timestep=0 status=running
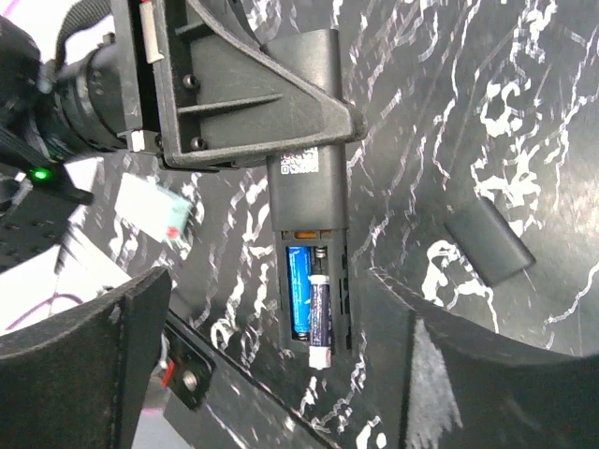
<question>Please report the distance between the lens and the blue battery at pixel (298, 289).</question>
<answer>around 7.6 inches</answer>
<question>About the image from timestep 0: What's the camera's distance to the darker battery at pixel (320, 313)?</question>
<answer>around 7.4 inches</answer>
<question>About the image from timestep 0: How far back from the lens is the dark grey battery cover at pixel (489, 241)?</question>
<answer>around 12.5 inches</answer>
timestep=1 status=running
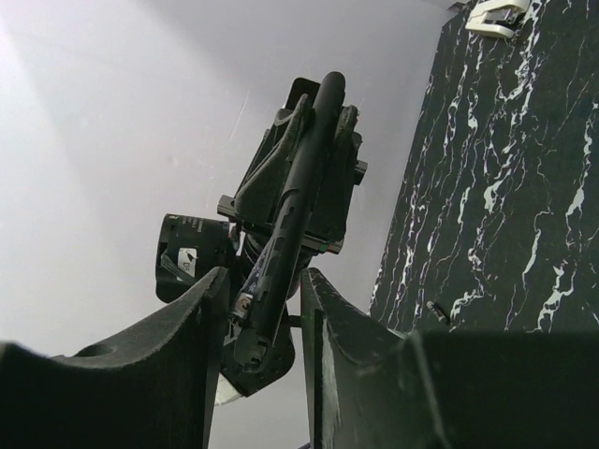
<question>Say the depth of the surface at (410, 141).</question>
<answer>around 31.3 inches</answer>
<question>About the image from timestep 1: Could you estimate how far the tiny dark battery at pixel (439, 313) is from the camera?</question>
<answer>around 21.8 inches</answer>
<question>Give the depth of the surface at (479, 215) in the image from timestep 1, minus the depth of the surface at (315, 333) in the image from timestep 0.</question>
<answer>13.7 inches</answer>
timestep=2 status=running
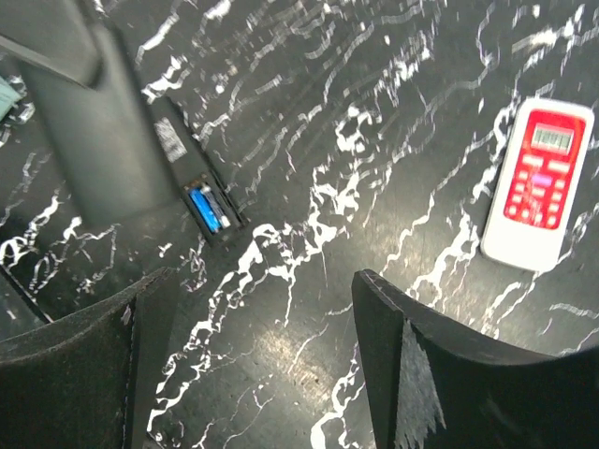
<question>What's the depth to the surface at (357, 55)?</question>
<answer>around 14.8 inches</answer>
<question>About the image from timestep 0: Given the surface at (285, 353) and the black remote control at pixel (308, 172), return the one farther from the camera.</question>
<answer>the surface at (285, 353)</answer>
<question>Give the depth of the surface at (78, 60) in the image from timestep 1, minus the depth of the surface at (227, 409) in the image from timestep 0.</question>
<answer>7.8 inches</answer>
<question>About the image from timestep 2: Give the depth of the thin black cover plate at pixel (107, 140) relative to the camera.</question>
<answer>around 5.3 inches</answer>
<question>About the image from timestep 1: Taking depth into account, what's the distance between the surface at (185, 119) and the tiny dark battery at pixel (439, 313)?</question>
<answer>around 20.3 inches</answer>
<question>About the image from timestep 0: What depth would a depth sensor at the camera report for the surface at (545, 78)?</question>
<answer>around 12.1 inches</answer>
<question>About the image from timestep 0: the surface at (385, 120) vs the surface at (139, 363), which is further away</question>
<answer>the surface at (385, 120)</answer>
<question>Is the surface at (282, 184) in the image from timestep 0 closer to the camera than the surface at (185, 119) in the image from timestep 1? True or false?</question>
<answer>true</answer>
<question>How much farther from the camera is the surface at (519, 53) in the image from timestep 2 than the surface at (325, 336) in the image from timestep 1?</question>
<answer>10.6 inches</answer>
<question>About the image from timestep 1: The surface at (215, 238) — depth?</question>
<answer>around 12.2 inches</answer>
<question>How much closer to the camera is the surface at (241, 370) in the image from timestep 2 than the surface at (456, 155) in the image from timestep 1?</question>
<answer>10.6 inches</answer>
